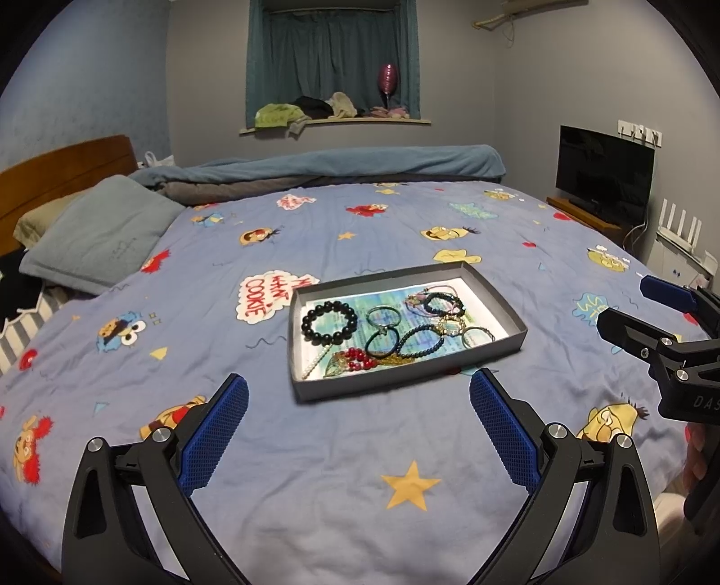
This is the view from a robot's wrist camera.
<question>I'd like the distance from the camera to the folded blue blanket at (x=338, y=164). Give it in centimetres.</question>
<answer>Its depth is about 112.4 centimetres.</answer>
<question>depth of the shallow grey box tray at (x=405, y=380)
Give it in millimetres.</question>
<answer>Roughly 304 millimetres from the viewpoint.</answer>
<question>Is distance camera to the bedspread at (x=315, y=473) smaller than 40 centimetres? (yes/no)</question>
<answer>yes</answer>
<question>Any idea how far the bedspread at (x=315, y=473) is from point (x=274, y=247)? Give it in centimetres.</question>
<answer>Around 52.8 centimetres.</answer>
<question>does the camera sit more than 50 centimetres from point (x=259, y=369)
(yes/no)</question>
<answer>no</answer>
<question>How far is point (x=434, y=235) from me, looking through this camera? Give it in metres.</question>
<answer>That's 0.657 metres.</answer>
